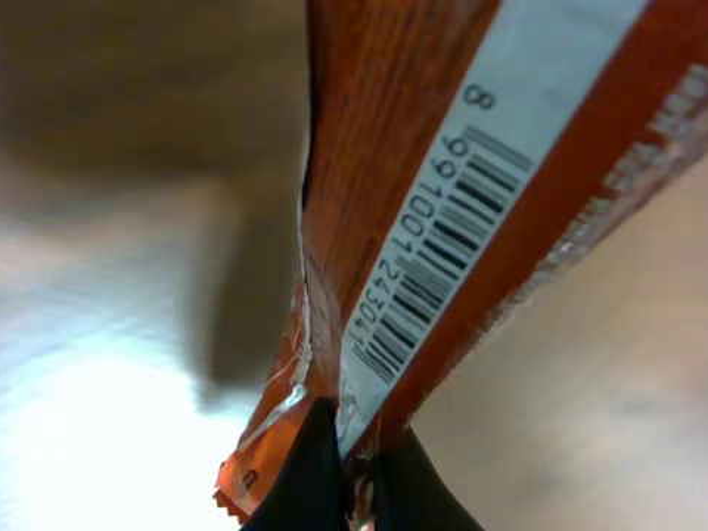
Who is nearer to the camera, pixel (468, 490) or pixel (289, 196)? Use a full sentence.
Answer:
Between pixel (468, 490) and pixel (289, 196), the lens is nearest to pixel (289, 196).
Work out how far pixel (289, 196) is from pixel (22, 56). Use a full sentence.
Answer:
As the crow flies, pixel (289, 196) to pixel (22, 56) is 8.2 cm.
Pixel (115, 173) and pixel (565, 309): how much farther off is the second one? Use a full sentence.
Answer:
The front-to-back separation from pixel (115, 173) back to pixel (565, 309) is 11.1 cm.
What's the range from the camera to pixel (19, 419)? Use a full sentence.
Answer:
The distance between the lens and pixel (19, 419) is 13.8 cm.
